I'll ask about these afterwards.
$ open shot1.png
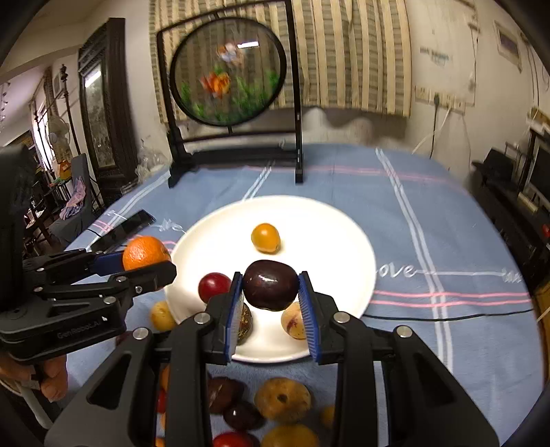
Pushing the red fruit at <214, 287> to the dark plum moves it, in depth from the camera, closer
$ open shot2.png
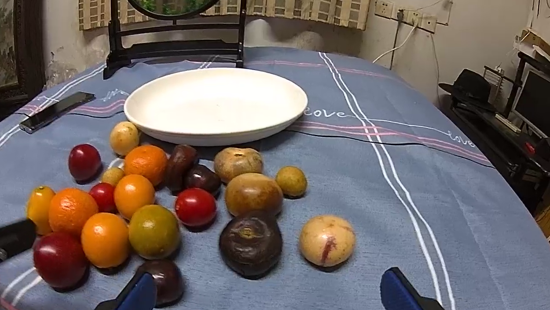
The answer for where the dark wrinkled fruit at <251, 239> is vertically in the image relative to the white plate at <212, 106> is down.
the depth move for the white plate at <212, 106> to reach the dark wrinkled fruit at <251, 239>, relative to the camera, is closer
